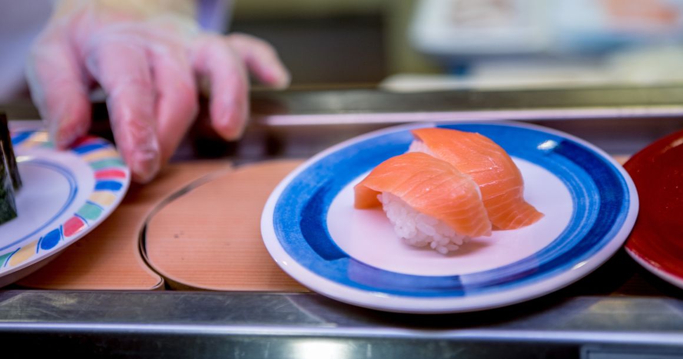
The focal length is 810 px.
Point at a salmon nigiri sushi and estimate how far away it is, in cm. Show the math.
Position in the image: (425, 201)
Edges: (366, 176), (490, 229)
Apparent size = √((490 - 366)² + (229 - 176)²) = 135 px
Actual size ≈ 5.4 cm
Distance from the camera = focal length · actual size / apparent size = 810 · 5.4 / 135 = 32.4 cm
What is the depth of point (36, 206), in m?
0.370
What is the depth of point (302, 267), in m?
0.303
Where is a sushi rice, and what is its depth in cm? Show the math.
Position in the image: (419, 226)
Edges: (377, 198), (457, 248)
Apparent size = √((457 - 377)² + (248 - 198)²) = 94 px
Actual size ≈ 3.8 cm
Distance from the camera = focal length · actual size / apparent size = 810 · 3.8 / 94 = 32.7 cm
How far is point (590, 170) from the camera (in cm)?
34.7
